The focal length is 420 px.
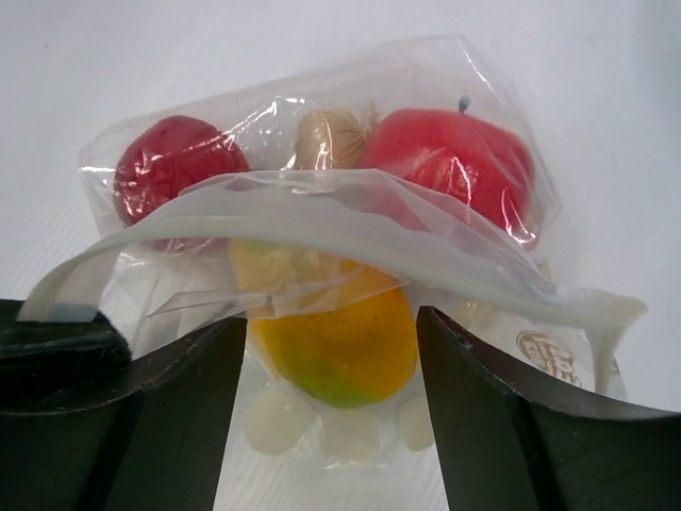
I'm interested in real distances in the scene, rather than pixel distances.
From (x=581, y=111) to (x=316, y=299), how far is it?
19.4 cm

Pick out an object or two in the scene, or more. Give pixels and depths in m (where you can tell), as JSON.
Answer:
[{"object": "mango", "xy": [341, 347], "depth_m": 0.162}, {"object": "lifted lip", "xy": [319, 208]}]

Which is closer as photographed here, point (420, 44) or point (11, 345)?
point (11, 345)

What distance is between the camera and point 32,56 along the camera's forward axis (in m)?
0.28

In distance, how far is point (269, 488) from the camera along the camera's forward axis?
21.2 centimetres

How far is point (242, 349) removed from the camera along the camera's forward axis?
144 mm

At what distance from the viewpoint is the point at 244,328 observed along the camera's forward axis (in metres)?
0.15

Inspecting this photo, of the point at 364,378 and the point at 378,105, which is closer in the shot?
the point at 364,378

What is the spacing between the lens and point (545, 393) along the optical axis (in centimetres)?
7.6

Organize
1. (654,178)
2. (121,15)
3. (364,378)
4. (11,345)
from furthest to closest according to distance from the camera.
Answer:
(121,15) → (654,178) → (364,378) → (11,345)

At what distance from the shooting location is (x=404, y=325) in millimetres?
168

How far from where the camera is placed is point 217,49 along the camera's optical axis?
10.47 inches

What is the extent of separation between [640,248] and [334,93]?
0.19 metres

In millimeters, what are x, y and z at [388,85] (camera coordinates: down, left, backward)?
(-105, -29, -251)

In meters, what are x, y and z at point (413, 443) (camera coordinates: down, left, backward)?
(0.093, -0.037, -0.210)

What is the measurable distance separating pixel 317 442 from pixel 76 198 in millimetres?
203

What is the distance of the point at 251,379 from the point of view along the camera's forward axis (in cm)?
22.2

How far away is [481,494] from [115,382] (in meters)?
0.08
